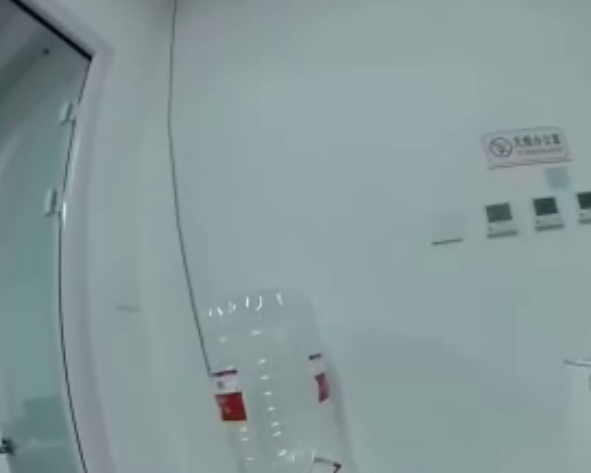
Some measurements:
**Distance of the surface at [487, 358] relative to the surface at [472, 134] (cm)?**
About 65.2 cm.

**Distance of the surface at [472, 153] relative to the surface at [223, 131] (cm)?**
About 80.9 cm.

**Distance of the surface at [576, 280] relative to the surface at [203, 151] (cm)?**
About 123.4 cm.

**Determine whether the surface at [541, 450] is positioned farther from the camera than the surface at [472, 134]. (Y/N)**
N.

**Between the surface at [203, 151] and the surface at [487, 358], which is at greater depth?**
The surface at [203, 151].

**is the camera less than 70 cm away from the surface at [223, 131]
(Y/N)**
N.

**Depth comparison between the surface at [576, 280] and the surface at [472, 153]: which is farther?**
The surface at [472, 153].

